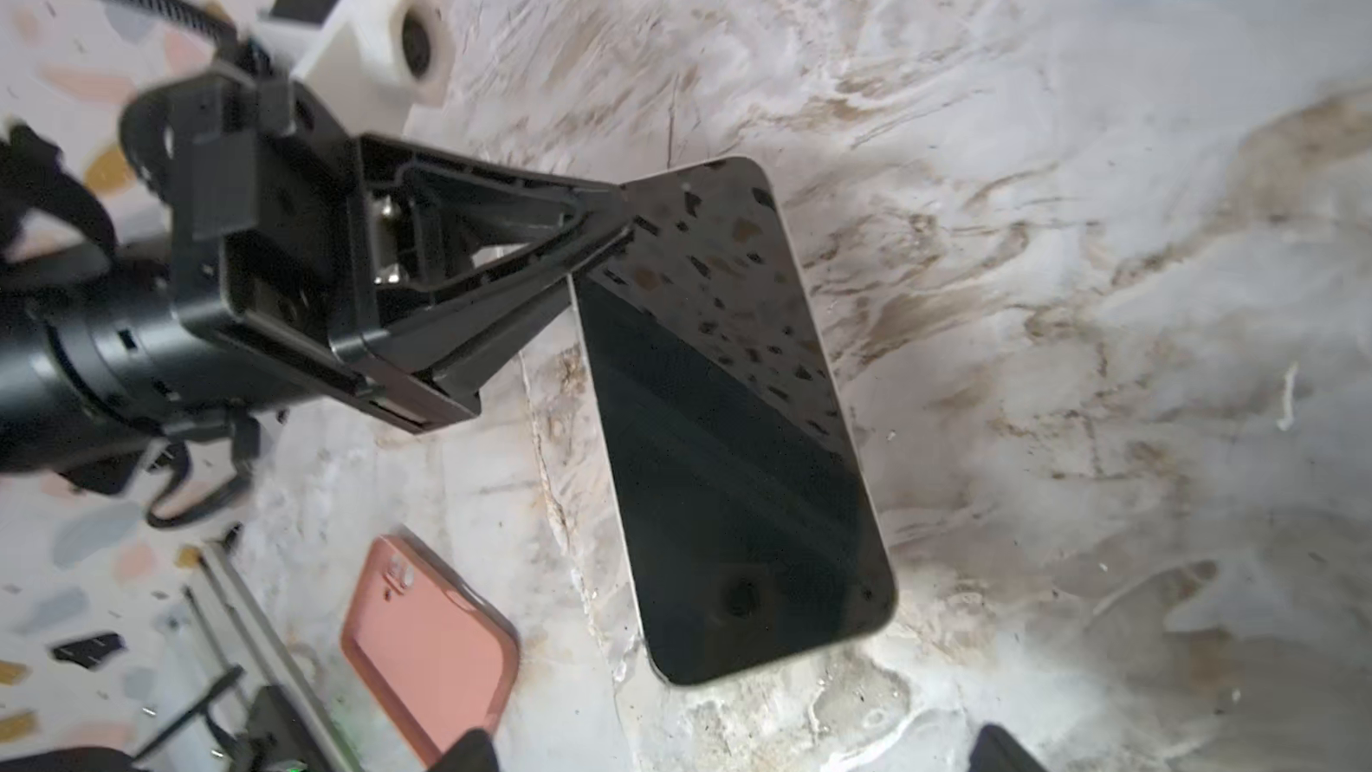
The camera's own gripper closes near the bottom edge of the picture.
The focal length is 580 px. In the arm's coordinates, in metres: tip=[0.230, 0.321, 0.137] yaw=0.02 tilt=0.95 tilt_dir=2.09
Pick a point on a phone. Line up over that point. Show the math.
Phone: pixel (726, 433)
Spot straight below the gripper: (932, 696)
Offset right in the picture ≈ -0.028 m
Offset up in the picture ≈ 0.068 m
Picture right, in the arm's axes = (cos(yaw), sin(yaw)) = (cos(0.02), sin(0.02)) = (1.000, 0.020)
Picture up, in the arm's axes = (-sin(yaw), cos(yaw)) = (-0.020, 1.000)
Move = offset right · picture right + offset up · picture up = -0.028 · (1.000, 0.020) + 0.068 · (-0.020, 1.000) = (-0.029, 0.067) m
Target = tip + move = (0.230, 0.321) + (-0.029, 0.067) = (0.201, 0.388) m
Length of the move = √((-0.029)² + 0.067²) = 0.073 m
Lined up to begin with (within 0.02 m)? 0.073 ≥ 0.02, so no
